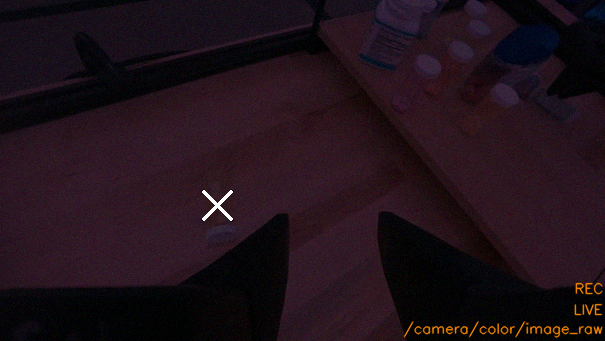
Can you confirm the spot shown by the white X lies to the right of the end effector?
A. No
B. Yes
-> A
